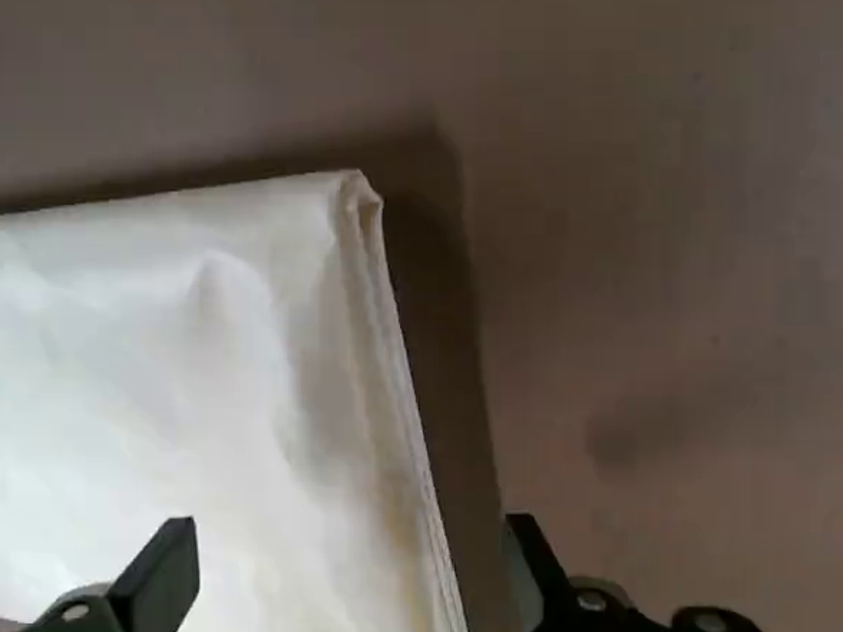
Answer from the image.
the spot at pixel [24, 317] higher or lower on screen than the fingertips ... Higher
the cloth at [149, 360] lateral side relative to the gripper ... Left
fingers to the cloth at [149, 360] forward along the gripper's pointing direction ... 0.022 m
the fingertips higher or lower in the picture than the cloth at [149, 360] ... Lower
